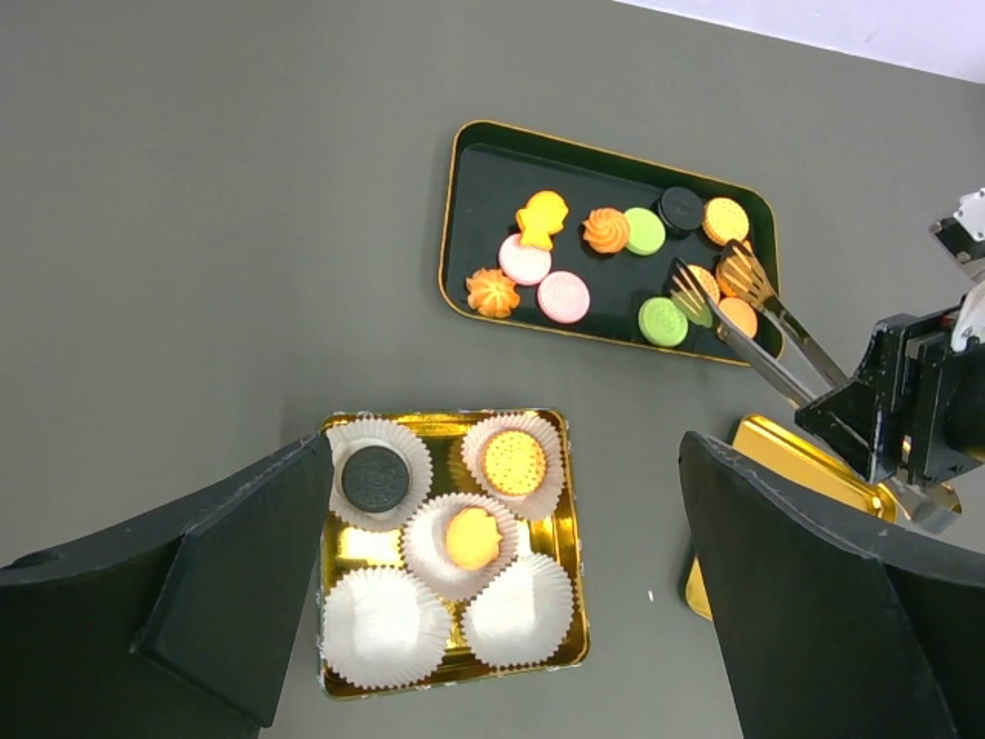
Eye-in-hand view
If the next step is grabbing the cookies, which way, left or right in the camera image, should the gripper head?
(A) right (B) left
A

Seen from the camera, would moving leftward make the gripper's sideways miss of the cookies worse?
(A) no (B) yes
B

